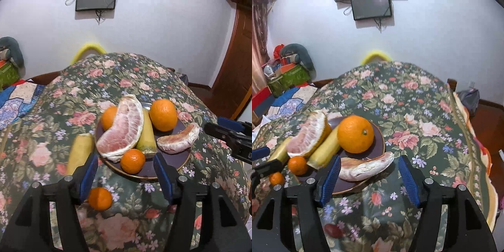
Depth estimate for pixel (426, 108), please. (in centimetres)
Estimated at 32.4 cm.
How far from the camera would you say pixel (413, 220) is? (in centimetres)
That's 12.7 cm.
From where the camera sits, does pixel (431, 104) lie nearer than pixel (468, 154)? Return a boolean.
False
